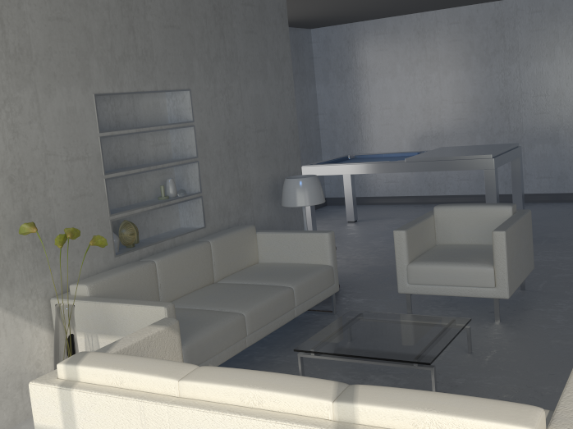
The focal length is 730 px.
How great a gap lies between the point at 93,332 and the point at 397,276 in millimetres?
2108

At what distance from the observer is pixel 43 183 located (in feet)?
12.9

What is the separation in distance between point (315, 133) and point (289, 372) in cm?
638

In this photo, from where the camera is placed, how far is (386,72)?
966cm

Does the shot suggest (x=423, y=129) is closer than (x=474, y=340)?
No

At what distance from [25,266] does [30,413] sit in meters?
0.78

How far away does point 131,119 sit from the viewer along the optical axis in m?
4.86

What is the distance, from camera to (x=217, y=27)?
5355 mm

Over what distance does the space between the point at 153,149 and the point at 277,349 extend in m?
1.63

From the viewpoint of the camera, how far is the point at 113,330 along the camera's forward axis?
375cm

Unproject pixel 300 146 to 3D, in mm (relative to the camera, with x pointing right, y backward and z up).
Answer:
(194, -9814, 922)

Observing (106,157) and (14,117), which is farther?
(106,157)

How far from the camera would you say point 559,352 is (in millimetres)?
4069

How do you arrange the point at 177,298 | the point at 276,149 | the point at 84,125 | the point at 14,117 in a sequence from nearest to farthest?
the point at 14,117
the point at 84,125
the point at 177,298
the point at 276,149

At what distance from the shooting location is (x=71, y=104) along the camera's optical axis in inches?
162

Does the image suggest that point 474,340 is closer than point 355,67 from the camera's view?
Yes

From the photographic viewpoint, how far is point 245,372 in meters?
2.39

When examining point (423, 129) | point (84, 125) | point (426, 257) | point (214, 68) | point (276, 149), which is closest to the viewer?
point (84, 125)

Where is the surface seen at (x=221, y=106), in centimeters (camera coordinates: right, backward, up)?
(-48, -539, 81)

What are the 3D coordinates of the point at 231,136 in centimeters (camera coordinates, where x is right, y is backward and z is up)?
(-42, -550, 59)

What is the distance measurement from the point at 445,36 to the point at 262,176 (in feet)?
14.5

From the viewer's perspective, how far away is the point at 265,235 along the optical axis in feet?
17.5

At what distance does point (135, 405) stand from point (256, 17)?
13.3ft
